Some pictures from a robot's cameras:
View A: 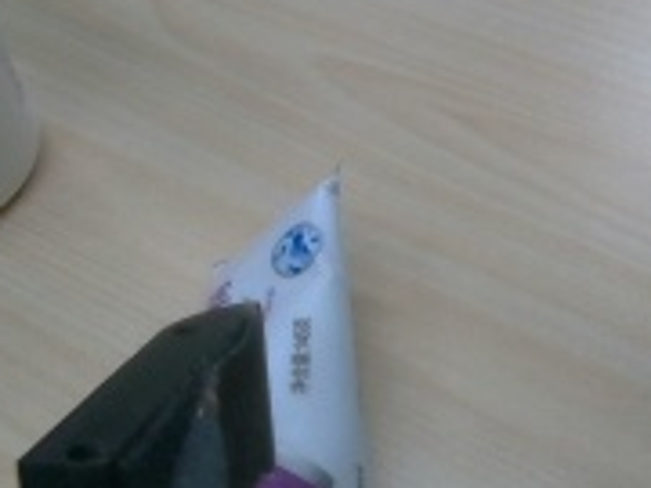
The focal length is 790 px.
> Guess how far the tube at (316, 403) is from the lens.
5.8 in.
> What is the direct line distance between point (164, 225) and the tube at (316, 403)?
3.5 in.
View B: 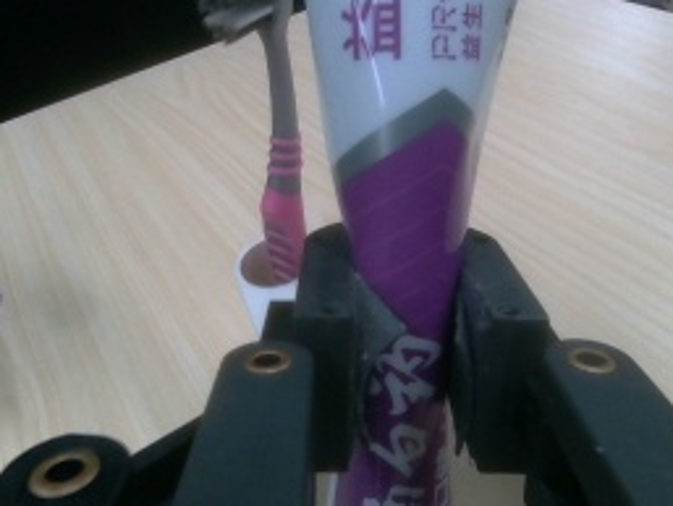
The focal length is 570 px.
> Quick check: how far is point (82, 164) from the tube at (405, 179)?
14.6 in.
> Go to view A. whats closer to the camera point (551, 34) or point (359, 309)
Point (359, 309).
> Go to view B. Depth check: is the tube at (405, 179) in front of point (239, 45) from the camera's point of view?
Yes.
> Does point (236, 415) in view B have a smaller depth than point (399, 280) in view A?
Yes.
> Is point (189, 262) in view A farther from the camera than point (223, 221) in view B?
No.
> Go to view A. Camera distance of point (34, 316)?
8.1 in.
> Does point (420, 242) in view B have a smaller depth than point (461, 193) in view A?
Yes.
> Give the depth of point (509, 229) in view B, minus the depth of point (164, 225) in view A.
2.8 in.
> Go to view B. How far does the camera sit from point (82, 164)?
15.5 in.
